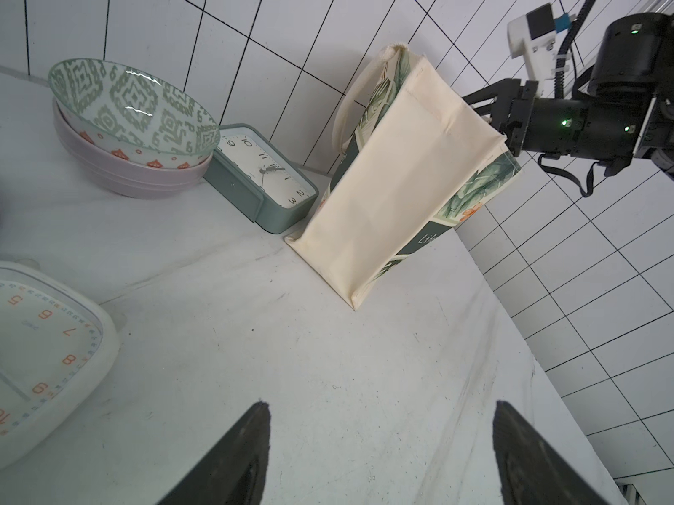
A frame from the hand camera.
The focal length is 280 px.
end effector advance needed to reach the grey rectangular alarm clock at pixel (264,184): 294 mm
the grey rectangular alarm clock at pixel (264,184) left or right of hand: Left
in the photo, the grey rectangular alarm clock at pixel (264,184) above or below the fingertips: Above
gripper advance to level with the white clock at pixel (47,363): 54 mm
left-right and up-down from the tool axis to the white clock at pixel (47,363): 184 mm left; 35 mm down
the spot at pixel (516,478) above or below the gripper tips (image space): Below
